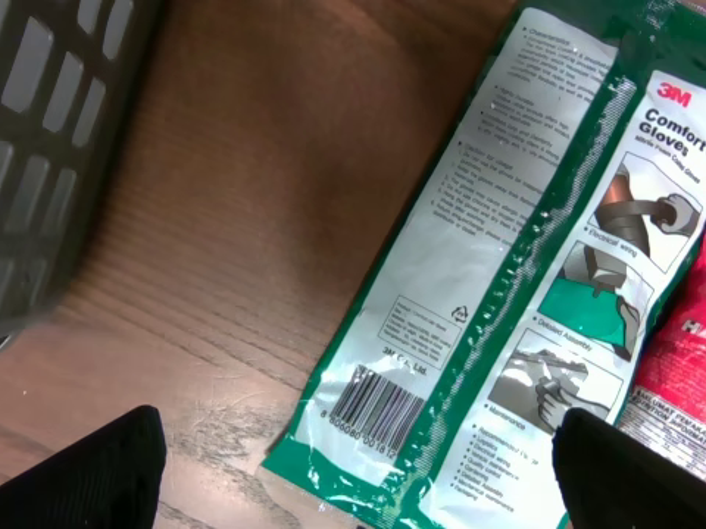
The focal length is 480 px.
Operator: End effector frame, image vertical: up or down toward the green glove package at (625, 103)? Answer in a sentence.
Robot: It has to go up to point at the green glove package at (625, 103).
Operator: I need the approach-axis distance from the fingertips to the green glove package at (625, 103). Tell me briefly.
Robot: 16 cm.
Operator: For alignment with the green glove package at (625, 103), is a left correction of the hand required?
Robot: nope
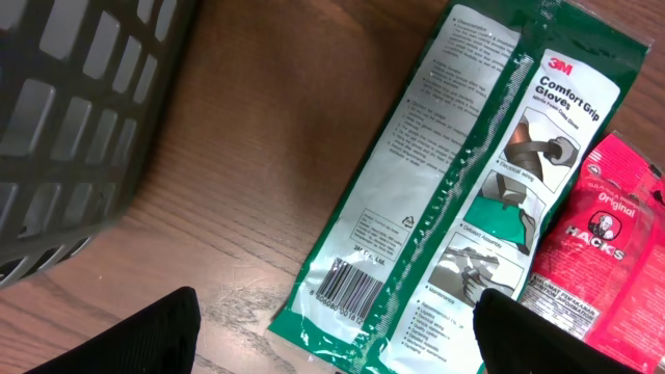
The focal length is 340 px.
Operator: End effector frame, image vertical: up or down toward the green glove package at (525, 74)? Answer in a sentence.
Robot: It has to go up to point at the green glove package at (525, 74).
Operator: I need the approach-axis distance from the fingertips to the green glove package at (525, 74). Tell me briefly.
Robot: 16 cm.
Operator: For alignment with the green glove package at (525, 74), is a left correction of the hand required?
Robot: nope
